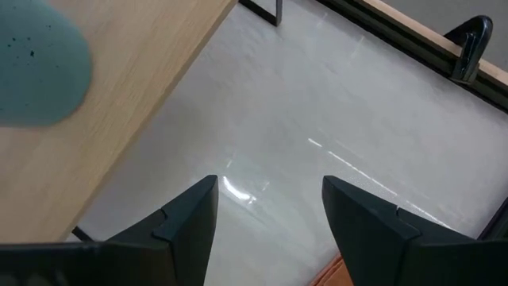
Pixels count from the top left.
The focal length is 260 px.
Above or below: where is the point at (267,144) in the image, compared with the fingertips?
above
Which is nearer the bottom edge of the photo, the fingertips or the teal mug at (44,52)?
the fingertips
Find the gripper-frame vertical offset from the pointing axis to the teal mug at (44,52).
up 53 millimeters
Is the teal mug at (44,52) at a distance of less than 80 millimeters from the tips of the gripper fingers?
no
